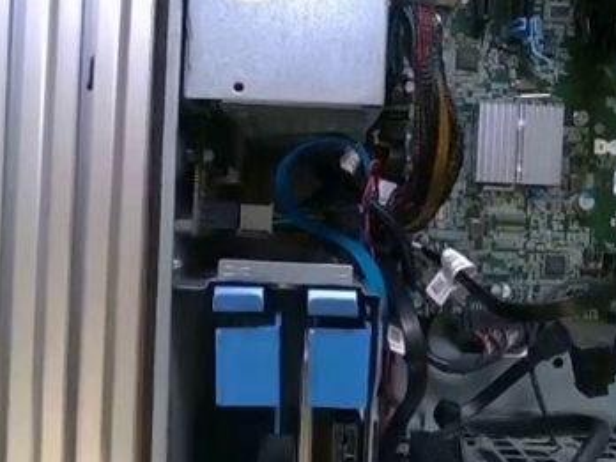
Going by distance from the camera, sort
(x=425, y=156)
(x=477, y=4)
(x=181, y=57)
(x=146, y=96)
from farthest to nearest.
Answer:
(x=146, y=96)
(x=477, y=4)
(x=425, y=156)
(x=181, y=57)

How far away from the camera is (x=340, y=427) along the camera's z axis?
235 mm

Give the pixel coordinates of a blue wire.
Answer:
(285, 184)

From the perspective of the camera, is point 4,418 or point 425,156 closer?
point 425,156

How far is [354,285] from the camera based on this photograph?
0.757 ft

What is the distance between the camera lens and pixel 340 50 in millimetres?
220

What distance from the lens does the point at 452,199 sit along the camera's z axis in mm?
366

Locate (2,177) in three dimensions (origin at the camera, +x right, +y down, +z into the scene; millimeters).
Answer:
(-168, -29, 382)

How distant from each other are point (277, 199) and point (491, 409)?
178 mm

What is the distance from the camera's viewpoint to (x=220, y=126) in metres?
0.253

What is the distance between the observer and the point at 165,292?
218 mm

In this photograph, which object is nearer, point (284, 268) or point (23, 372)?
point (284, 268)

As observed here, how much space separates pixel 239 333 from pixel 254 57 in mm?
88

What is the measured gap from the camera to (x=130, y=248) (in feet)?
1.261

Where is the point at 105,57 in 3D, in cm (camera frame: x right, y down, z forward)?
(-11.2, -9.5, 38.5)

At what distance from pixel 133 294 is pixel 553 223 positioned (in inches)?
8.99

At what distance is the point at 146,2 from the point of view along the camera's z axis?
1.264 ft

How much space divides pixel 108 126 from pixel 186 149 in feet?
0.520
